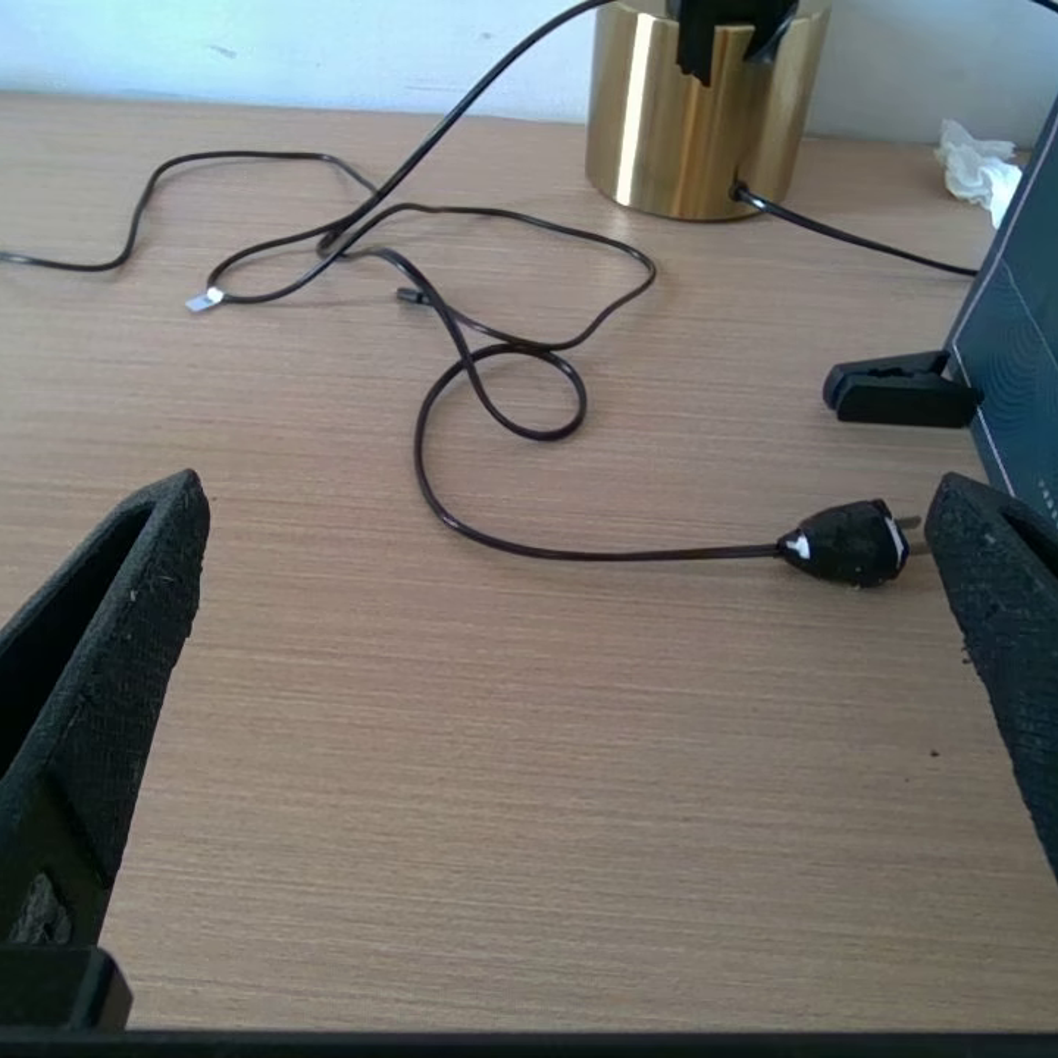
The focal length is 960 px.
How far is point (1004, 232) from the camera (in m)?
0.413
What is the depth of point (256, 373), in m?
0.439
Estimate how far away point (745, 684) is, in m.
0.334
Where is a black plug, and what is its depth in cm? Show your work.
Pixel: (847, 545)
Endpoints: (800, 523), (907, 557)
Span in the image = √((907 − 800)² + (557 − 523)²) = 112 px
Real span ≈ 4.1 cm
Distance from the camera = focal length × real span / span in the image = 960 × 4.1 / 112 = 35.1 cm
